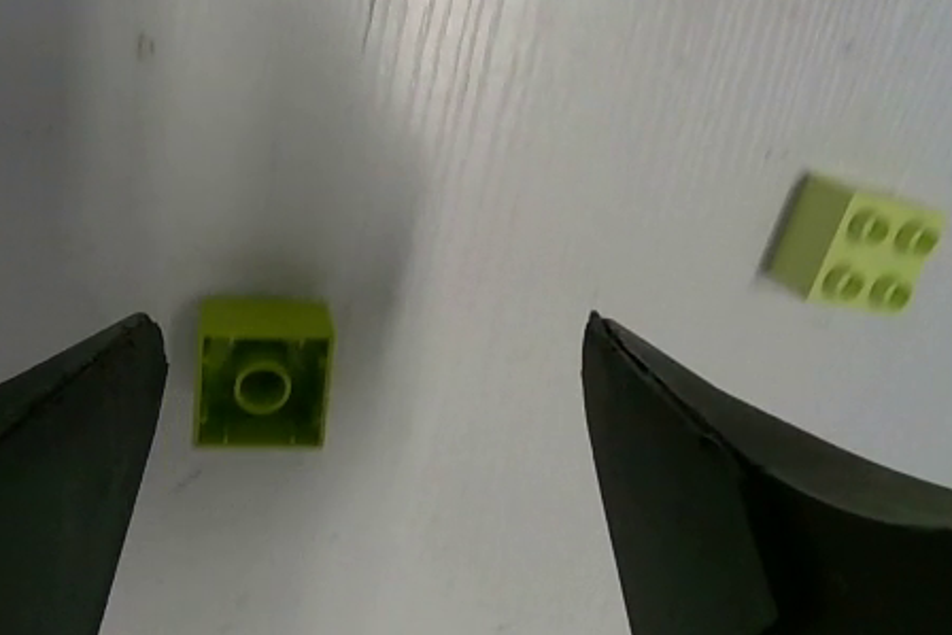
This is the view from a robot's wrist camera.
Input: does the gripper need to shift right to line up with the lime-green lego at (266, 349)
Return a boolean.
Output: False
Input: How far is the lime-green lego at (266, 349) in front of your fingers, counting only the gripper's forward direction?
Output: 26 millimetres
